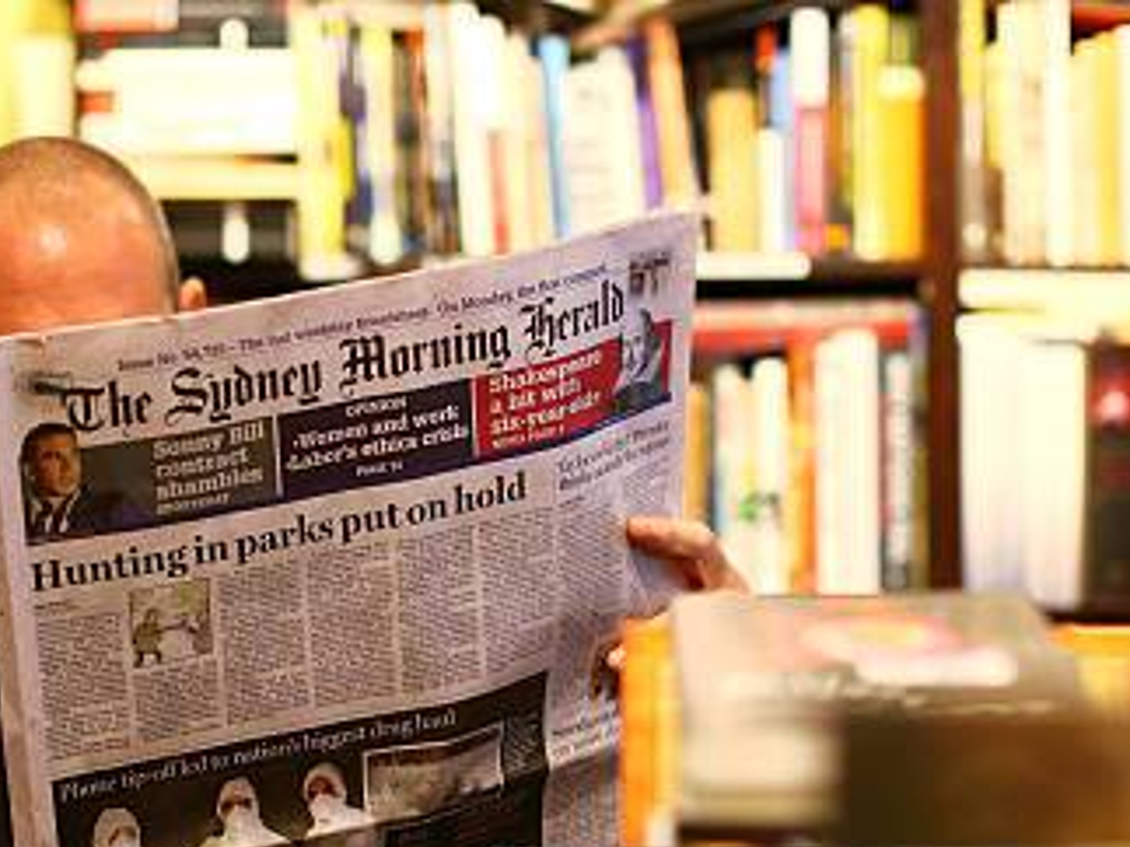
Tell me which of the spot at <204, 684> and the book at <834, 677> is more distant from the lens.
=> the spot at <204, 684>
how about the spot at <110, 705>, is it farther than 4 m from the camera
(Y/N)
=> N
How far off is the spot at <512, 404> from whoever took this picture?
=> 2.03 m
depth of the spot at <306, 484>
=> 2.02 m
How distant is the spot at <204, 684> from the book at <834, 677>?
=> 0.55 m
